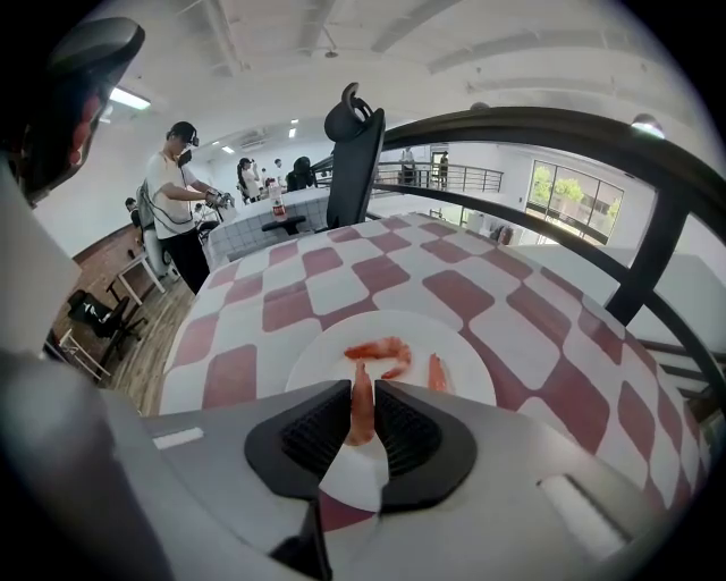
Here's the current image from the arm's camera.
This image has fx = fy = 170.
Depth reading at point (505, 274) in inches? About 8.3 inches
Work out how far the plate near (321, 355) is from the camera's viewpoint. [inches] About 5.5 inches
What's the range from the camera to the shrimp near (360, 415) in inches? About 3.8 inches
